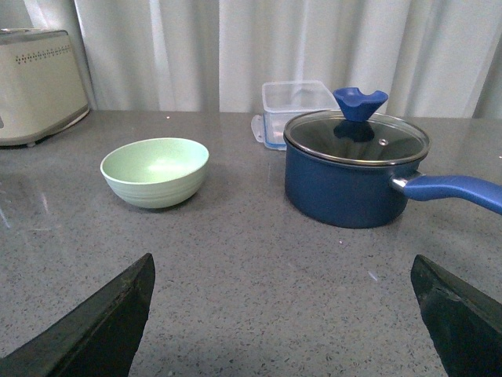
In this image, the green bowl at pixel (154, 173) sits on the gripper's left.
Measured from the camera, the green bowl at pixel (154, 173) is eighteen inches away.
